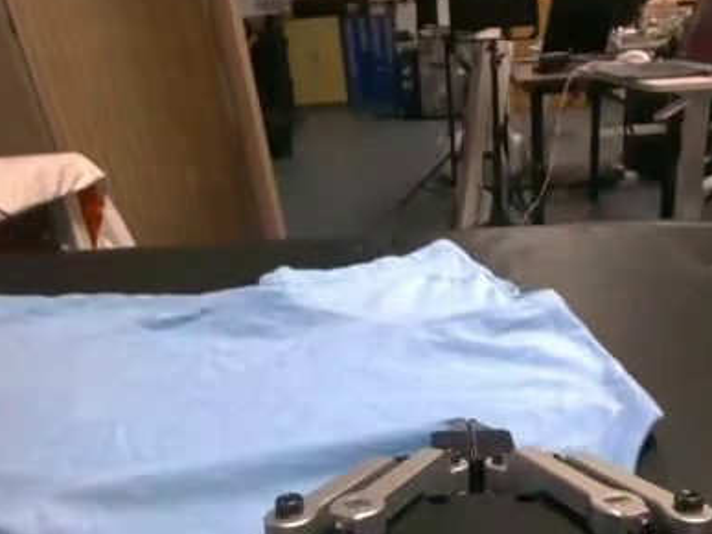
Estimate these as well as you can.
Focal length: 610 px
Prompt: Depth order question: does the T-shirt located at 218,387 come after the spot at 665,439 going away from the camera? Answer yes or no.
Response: Yes

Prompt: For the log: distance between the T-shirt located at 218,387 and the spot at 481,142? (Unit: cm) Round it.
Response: 216 cm

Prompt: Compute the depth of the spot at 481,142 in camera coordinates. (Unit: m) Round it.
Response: 2.36 m

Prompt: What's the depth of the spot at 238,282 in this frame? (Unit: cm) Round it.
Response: 50 cm

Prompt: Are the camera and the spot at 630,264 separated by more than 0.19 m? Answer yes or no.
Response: Yes

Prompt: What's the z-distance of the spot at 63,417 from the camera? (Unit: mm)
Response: 347 mm

